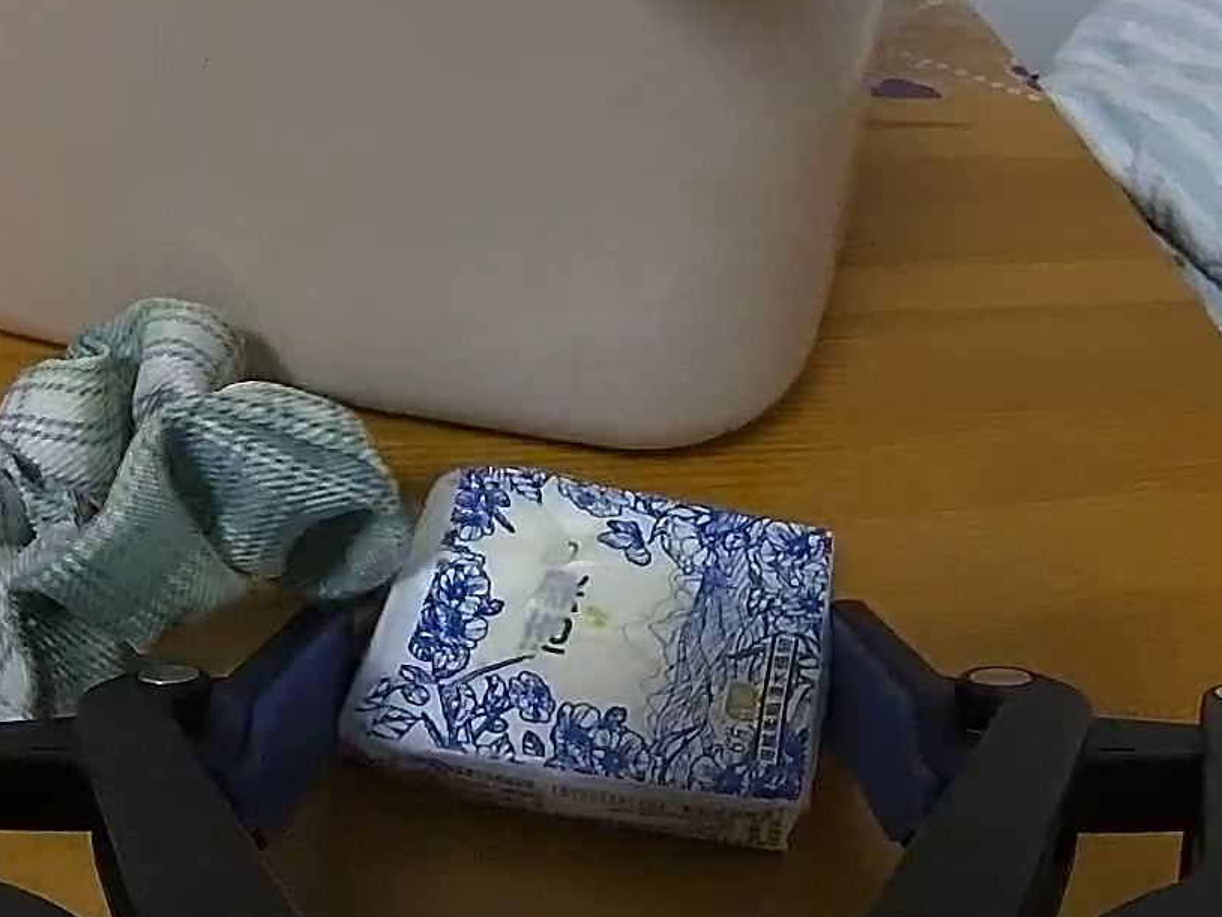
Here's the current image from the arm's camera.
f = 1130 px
The beige container at [48, 21] stays where it is. Does the blue-and-white tissue pack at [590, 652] need to be moved left or right to reach it? -> left
In image coordinates, must the blue-and-white tissue pack move up or down to reach the beige container at [48, 21]? -> up
Is the blue-and-white tissue pack wider than 0.03 m in width? (yes/no) -> yes
